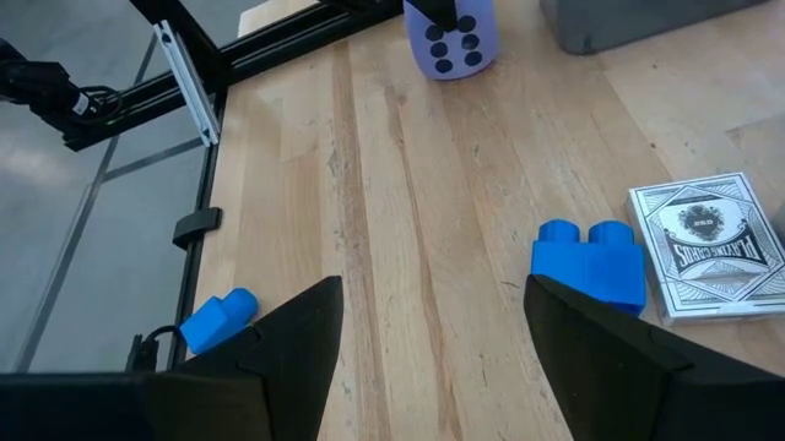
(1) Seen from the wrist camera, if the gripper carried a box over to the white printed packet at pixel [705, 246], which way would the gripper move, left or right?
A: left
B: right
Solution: B
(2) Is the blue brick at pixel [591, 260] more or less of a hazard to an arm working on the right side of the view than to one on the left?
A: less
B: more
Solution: B
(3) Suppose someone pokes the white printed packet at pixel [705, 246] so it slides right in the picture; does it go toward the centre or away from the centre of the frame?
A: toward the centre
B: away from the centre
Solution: B
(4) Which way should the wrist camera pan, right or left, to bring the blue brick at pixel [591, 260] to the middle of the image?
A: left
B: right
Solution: B
